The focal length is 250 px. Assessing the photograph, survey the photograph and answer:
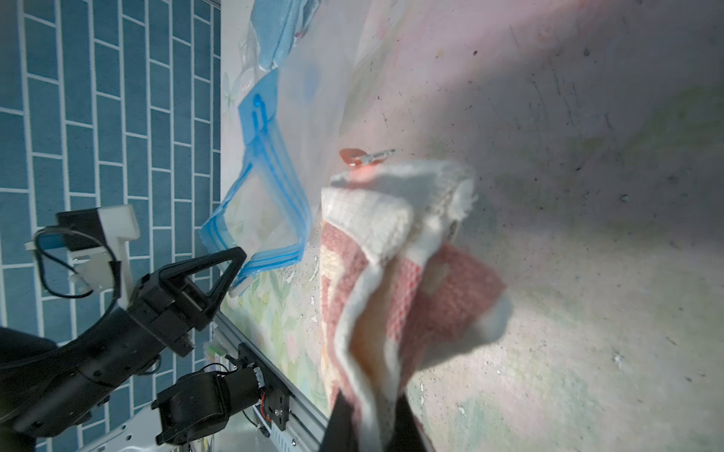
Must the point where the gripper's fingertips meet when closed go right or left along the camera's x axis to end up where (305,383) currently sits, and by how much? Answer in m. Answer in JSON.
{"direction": "left", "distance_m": 0.091}

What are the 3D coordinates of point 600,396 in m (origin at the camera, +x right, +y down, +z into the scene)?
(0.146, 0.094, 0.157)

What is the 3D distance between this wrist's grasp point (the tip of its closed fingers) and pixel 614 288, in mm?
160

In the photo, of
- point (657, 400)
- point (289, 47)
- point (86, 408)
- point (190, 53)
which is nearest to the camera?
point (657, 400)

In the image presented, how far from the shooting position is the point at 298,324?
389 mm

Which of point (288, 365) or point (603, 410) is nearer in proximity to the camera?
point (603, 410)

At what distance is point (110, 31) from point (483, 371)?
824mm

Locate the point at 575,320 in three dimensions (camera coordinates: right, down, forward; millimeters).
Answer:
(136, 52, 165)

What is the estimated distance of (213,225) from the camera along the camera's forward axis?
26.1 centimetres

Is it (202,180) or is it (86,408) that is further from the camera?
(202,180)

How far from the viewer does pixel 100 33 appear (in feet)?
1.62

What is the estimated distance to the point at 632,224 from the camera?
14.6 cm

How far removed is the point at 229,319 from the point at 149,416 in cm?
24.9

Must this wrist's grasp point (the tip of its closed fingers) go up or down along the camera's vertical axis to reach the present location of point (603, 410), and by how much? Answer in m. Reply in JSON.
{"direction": "down", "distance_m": 0.051}

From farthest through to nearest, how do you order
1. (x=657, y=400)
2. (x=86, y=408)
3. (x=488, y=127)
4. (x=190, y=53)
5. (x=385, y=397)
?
(x=190, y=53) > (x=86, y=408) > (x=488, y=127) > (x=657, y=400) > (x=385, y=397)

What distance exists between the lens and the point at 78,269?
0.707ft

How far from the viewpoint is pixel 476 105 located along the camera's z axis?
20.4 centimetres

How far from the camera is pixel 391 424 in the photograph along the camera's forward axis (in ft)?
0.22

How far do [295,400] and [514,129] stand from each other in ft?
1.45

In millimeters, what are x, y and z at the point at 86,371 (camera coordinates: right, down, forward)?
(-238, 109, 216)

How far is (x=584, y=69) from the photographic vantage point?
0.521 ft

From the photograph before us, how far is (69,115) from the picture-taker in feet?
1.56

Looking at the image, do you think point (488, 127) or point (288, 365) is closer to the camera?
point (488, 127)

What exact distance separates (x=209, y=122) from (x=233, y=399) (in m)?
0.59

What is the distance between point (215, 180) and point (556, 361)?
0.74 meters

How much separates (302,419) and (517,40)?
48.8 cm

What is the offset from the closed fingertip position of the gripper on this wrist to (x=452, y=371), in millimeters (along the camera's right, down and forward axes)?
(76, 61, 127)
